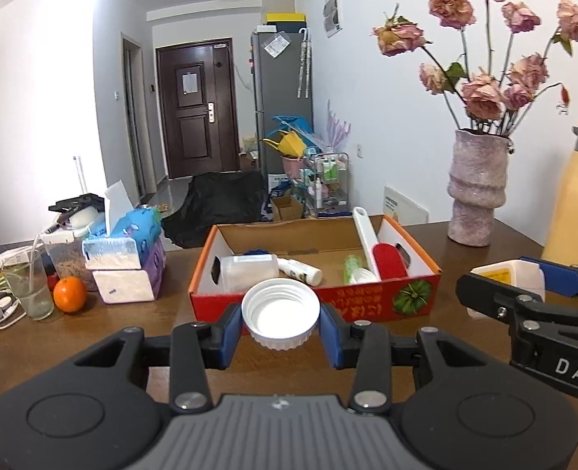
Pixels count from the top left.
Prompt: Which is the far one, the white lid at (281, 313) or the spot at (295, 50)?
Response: the spot at (295, 50)

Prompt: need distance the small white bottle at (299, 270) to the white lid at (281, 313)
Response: 33.9 cm

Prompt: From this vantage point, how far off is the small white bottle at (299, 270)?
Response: 48.7 cm

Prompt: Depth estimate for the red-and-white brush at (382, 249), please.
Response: 47.3 cm

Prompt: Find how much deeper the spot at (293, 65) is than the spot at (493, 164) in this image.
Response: 217.4 cm

